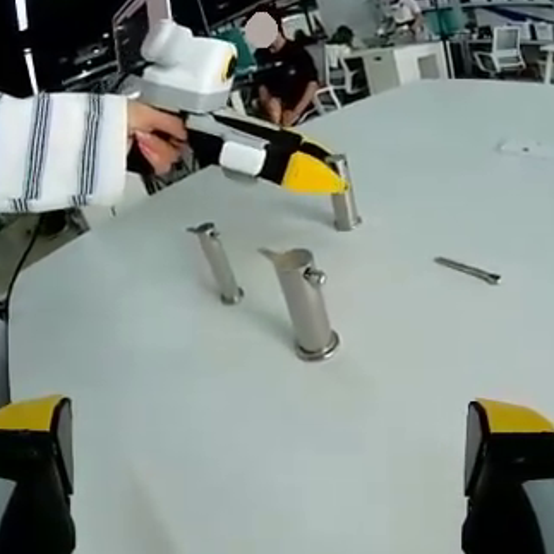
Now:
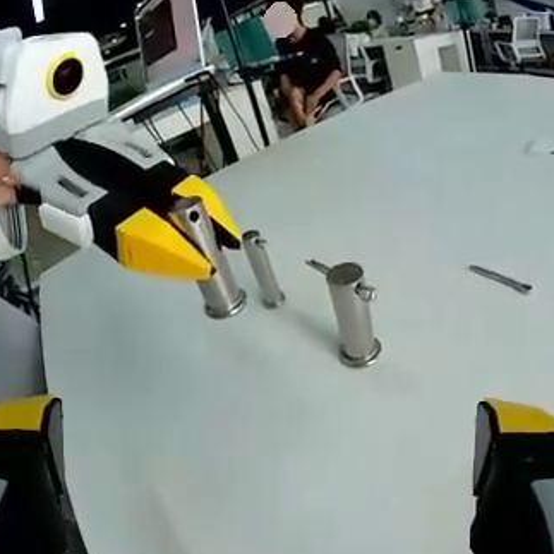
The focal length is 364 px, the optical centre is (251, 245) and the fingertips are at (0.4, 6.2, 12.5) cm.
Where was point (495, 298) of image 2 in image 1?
[460, 290]
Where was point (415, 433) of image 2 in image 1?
[376, 428]
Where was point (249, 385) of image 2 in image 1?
[203, 377]
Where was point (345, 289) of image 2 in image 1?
[294, 275]
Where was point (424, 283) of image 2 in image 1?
[387, 276]
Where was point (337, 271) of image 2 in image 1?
[286, 258]
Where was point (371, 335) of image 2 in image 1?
[327, 327]
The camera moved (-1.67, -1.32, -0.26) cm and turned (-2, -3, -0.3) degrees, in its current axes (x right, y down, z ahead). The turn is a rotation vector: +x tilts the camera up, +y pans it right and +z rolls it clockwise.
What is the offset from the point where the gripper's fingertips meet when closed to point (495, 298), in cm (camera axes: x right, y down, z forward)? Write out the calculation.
In image 1: (460, 290)
Lens distortion: too large to triangulate
Estimated depth ≈ 20.3 cm
Right of the camera ≈ 16.3 cm
Down from the camera ≈ 3.5 cm
Offset = (right, down, depth) − fingertips = (16.3, 3.5, 20.3) − (0.4, 6.2, 12.5) = (15.9, -2.7, 7.8) cm
Would the fingertips close on that exact spot? no
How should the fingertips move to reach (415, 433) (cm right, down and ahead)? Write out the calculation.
In image 1: (376, 428)
Lens distortion: too large to triangulate
Estimated depth ≈ 15.3 cm
Right of the camera ≈ 8.3 cm
Down from the camera ≈ 9.5 cm
Offset = (right, down, depth) − fingertips = (8.3, 9.5, 15.3) − (0.4, 6.2, 12.5) = (7.9, 3.3, 2.8) cm
Would the fingertips close on that exact spot? no
